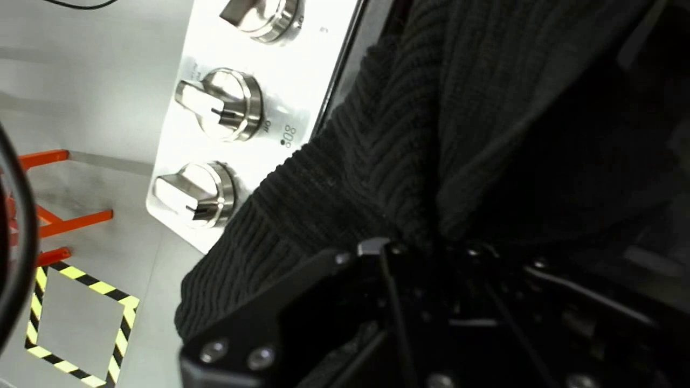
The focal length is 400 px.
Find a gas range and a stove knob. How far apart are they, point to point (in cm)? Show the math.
Gas range: at (274, 50), depth ≈ 26.6 cm
Stove knob: at (262, 18), depth ≈ 24.8 cm
Gap across the image ≈ 1.5 cm
Depth gap = 26.6 − 24.8 = 1.8 cm
Distance = √(gap across the image² + depth gap²) = √(1.5² + 1.8²) = 2.3 cm
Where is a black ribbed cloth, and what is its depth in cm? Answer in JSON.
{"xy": [461, 82], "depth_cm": 14.8}
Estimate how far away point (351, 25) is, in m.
0.237
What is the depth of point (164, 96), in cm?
137.3
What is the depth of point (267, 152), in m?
0.276
